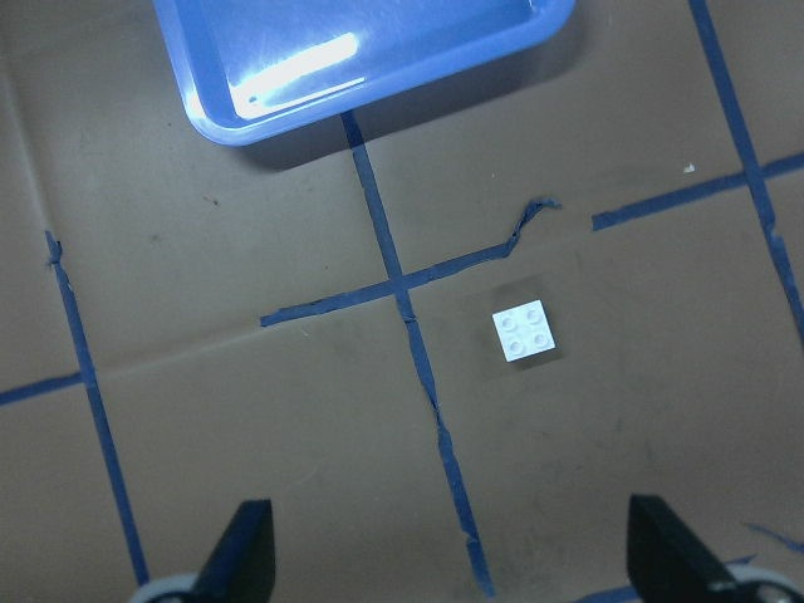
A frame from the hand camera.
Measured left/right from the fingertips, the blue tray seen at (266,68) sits 4.3 in to the left.
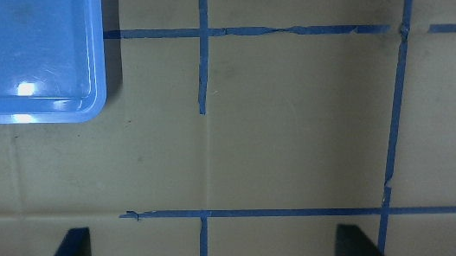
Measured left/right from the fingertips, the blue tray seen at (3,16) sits 8.8 in to the left.
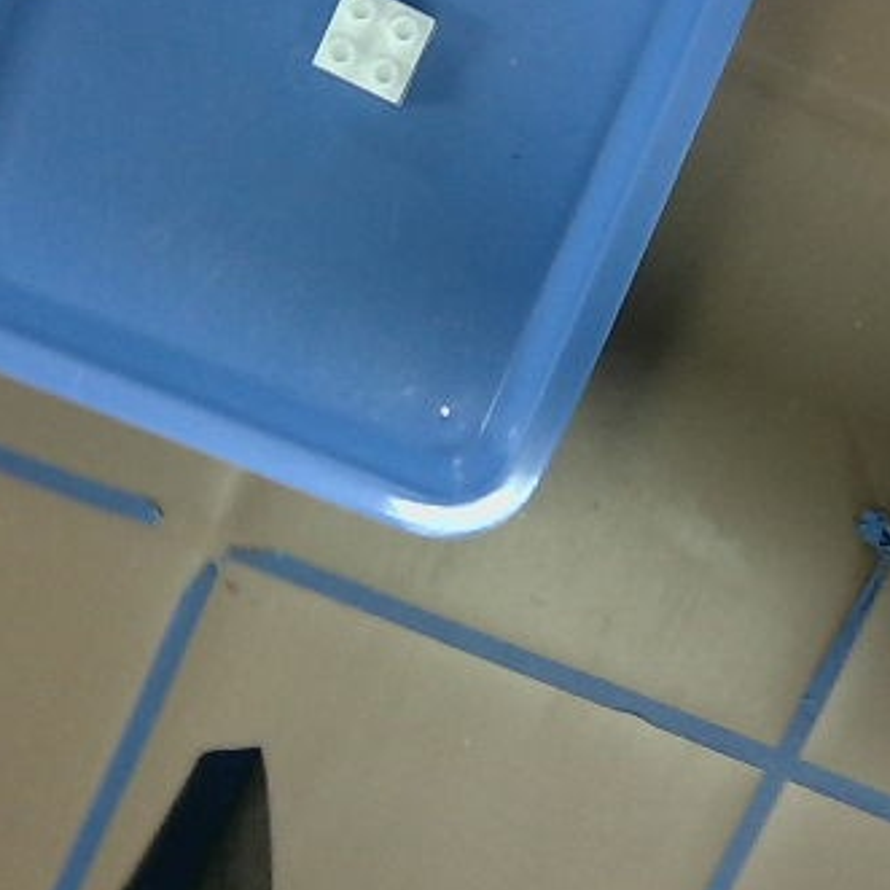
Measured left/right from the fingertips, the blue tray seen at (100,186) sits 7.1 in to the left.
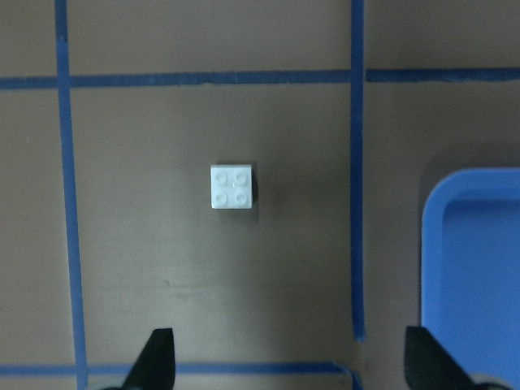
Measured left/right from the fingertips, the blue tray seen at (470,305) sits 6.3 in to the right.
